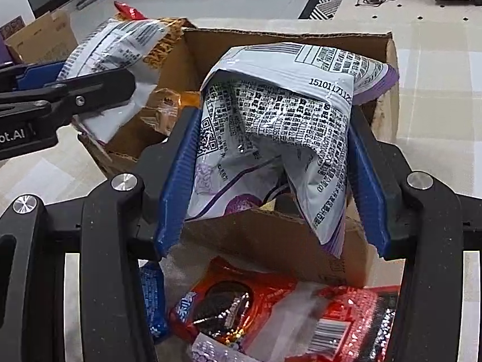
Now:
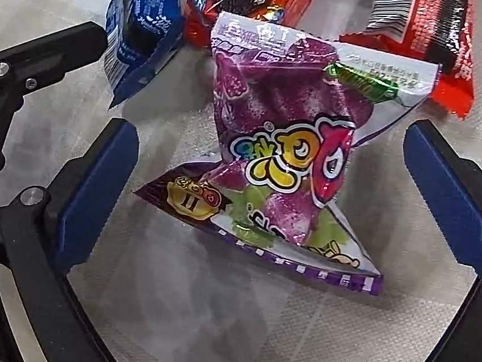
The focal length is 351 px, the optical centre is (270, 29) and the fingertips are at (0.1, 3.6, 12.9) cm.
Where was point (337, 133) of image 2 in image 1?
out of view
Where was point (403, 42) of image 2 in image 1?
[333, 360]
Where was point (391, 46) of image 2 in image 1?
out of view
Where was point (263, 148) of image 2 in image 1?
out of view
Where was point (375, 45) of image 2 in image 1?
out of view
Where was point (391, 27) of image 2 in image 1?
[324, 353]
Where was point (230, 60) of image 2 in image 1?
out of view
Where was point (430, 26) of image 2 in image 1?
[354, 353]
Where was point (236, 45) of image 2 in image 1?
[210, 360]
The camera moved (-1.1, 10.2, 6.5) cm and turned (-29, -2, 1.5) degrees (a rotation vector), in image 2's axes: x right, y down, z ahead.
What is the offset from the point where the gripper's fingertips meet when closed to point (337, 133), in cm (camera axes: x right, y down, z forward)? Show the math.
In image 1: out of view, so can't triangulate
Depth ≈ 11.4 cm
Right of the camera ≈ 2.3 cm
Down from the camera ≈ 3.5 cm
From the fingertips = (right, down, depth) - fingertips = (2.3, 3.5, 11.4) - (0.1, 3.6, 12.9) = (2.2, -0.1, -1.5) cm
Between the fingers? maybe
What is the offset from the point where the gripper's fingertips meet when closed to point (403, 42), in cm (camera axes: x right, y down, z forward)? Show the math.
In image 1: (333, 360)
Lens distortion: too large to triangulate
Depth ≈ 14.9 cm
Right of the camera ≈ 6.0 cm
Down from the camera ≈ 0.6 cm
From the fingertips = (right, down, depth) - fingertips = (6.0, 0.6, 14.9) - (0.1, 3.6, 12.9) = (5.9, -3.0, 2.0) cm
Between the fingers? no
